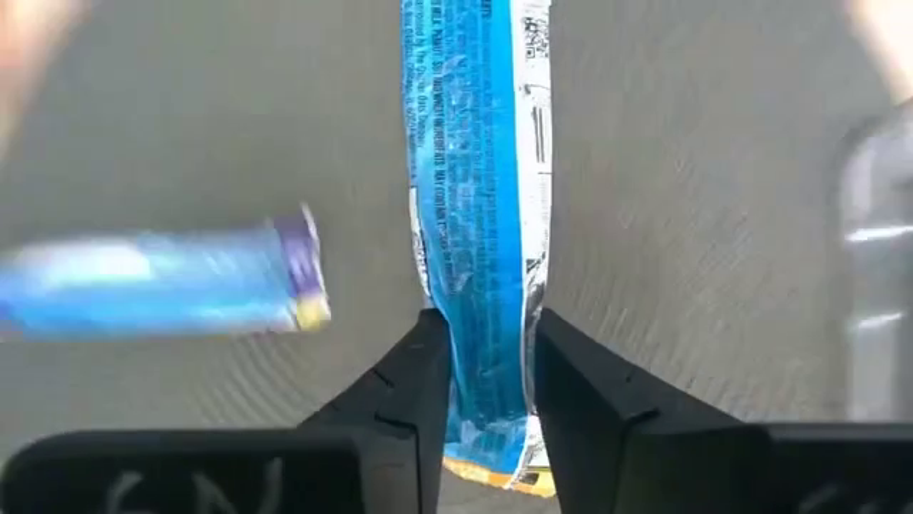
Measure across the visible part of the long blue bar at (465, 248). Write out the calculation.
Actual span: about 2.8 cm
Edge pixels: (417, 249), (548, 247)
Span in the image = sqrt((548 - 417)^2 + (249 - 247)^2) = 131 px
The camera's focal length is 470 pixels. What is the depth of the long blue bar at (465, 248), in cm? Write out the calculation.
Distance from the camera = focal length * actual span / span in the image = 470 * 2.8 / 131 = 10.0 cm
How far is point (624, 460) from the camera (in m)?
0.06
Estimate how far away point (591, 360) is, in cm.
7.8
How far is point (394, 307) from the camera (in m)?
0.17
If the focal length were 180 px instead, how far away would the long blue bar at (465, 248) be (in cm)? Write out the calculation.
Distance from the camera = focal length * actual span / span in the image = 180 * 2.8 / 131 = 3.8 cm
